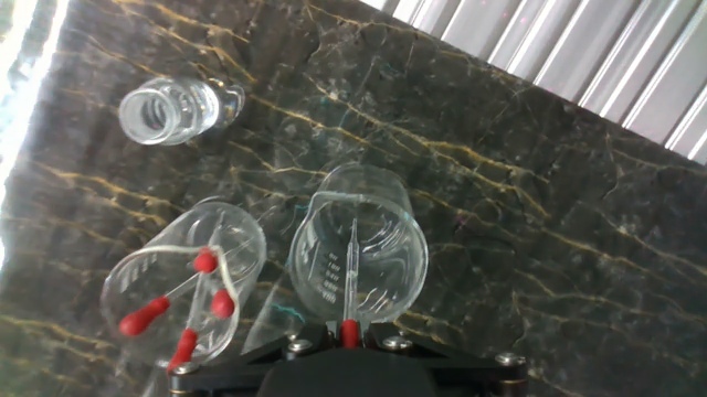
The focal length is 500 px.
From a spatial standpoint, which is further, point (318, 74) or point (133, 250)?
point (133, 250)

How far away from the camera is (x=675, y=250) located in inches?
15.96

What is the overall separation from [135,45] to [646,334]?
1.555 feet

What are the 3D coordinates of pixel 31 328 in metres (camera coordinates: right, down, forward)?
(-0.285, 0.118, 0.438)

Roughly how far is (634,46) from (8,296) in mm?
545

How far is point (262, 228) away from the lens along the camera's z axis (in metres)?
0.409

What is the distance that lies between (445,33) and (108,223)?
0.307m

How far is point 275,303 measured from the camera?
0.427 meters

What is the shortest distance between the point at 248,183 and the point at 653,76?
12.57 inches

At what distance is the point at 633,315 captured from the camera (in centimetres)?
42.1

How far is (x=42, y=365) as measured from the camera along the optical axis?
17.62 inches

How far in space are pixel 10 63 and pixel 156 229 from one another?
16.5 cm

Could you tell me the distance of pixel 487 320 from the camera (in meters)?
0.426

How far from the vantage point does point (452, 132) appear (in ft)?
1.264

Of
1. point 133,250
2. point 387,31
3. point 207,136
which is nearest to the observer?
point 387,31

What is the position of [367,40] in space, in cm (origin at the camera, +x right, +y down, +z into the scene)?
(0.8, -11.4, 36.9)

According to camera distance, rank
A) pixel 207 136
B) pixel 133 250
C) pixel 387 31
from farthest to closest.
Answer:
pixel 133 250
pixel 207 136
pixel 387 31

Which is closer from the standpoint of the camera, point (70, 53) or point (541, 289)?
point (70, 53)

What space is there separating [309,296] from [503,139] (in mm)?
193

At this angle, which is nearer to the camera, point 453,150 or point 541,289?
point 453,150

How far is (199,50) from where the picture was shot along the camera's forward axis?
1.227 ft

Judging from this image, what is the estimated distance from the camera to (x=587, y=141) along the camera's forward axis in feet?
1.262

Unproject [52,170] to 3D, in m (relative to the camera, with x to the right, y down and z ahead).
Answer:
(-0.243, -0.019, 0.400)
